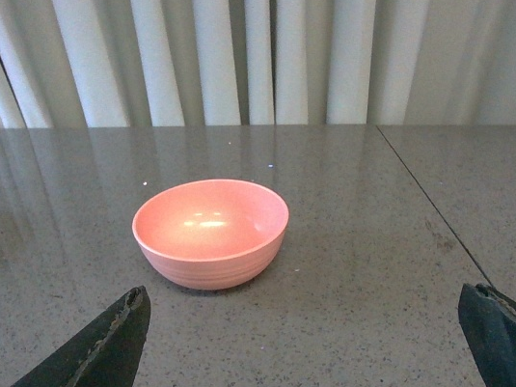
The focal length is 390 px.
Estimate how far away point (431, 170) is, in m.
0.540
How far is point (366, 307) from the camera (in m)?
0.311
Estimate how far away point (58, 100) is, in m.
0.715
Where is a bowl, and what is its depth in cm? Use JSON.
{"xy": [210, 232], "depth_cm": 38.9}
